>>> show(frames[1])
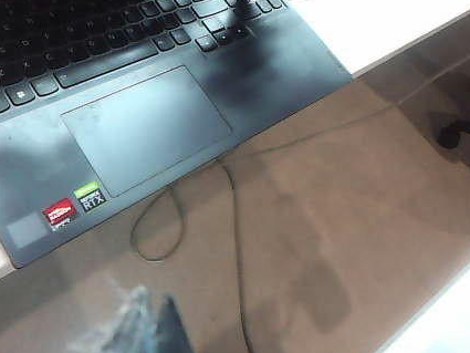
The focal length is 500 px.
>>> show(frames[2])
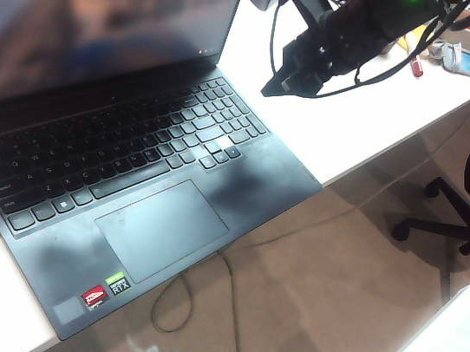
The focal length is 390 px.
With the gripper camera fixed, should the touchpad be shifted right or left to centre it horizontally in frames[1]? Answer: Right
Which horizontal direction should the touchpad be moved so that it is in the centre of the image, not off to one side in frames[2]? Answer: Right
